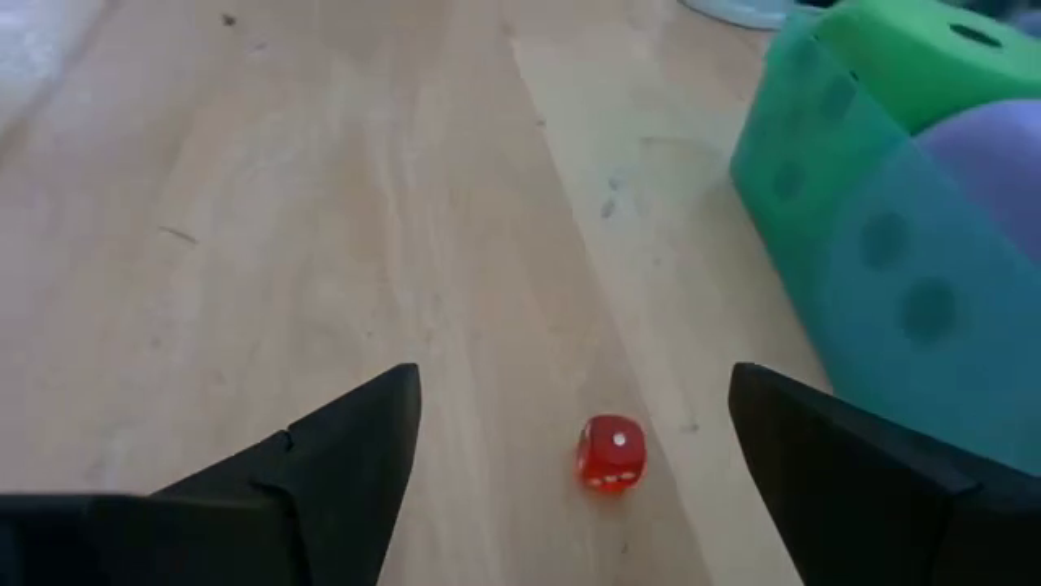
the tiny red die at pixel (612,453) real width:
17 mm
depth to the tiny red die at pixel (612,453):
127 mm
